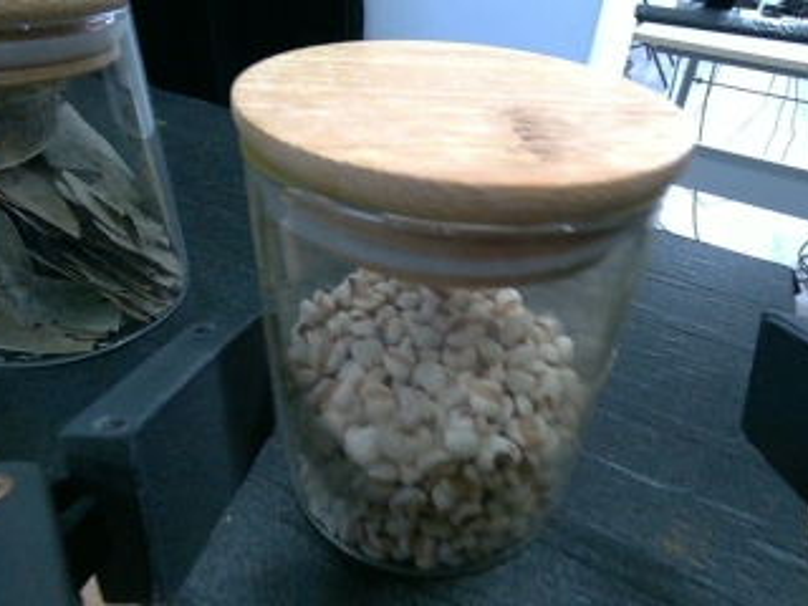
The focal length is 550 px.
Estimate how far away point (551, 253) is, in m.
0.067
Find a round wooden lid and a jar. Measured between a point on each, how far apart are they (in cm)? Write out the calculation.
Round wooden lid: at (443, 132), depth ≈ 6.9 cm
Jar: at (460, 165), depth ≈ 6.2 cm
Difference across the image ≈ 0.6 cm
Depth difference = 6.9 - 6.2 = 0.7 cm
Distance = √(difference across the image² + depth difference²) = √(0.6² + 0.7²) = 0.9 cm
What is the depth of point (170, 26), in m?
1.303
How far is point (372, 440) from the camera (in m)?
0.086
